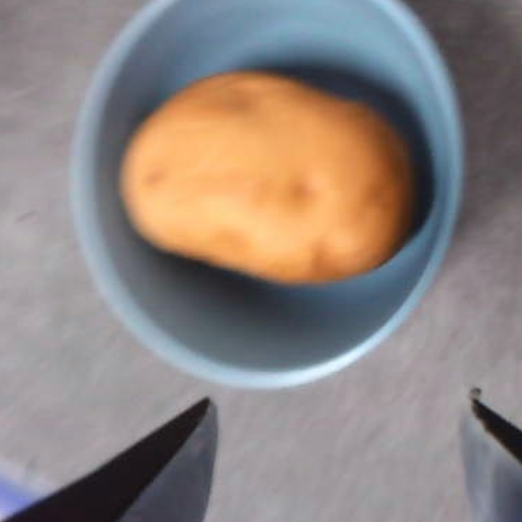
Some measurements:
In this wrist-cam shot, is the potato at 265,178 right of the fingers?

No

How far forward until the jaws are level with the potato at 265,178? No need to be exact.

Around 6 cm

